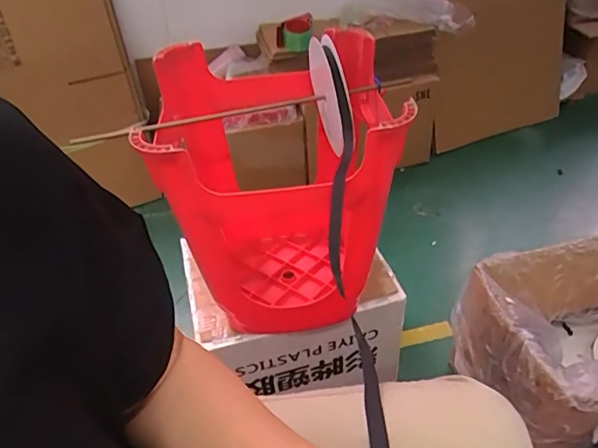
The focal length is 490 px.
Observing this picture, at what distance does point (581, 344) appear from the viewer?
109.6 centimetres

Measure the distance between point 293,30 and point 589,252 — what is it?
3.397ft

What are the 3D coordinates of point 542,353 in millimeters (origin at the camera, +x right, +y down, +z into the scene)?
(408, 218, 824)

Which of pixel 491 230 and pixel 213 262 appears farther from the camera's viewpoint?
pixel 491 230

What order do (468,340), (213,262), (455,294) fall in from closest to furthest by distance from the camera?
(213,262)
(468,340)
(455,294)

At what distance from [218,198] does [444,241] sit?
3.533 ft

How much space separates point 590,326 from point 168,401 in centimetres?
108.6

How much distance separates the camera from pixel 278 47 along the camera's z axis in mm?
1557

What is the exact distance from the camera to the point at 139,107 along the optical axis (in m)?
1.63

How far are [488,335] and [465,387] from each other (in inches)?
20.72

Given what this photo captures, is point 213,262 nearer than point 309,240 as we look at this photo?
Yes

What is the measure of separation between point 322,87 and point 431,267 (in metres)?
0.91

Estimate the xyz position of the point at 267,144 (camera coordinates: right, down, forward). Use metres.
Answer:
(-0.119, -0.300, 1.842)

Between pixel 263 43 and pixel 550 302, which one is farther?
pixel 263 43

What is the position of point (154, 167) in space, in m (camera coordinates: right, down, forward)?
(-0.184, -0.072, 0.627)

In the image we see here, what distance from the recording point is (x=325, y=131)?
2.993 ft

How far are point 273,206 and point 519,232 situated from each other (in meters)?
0.97

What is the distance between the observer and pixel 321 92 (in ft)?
2.74

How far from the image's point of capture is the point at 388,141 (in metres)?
0.61

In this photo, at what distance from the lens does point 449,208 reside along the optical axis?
164.9cm

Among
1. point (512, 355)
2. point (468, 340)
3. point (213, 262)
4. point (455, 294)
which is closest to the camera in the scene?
point (213, 262)

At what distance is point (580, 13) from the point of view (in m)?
1.90

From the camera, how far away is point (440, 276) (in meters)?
1.54
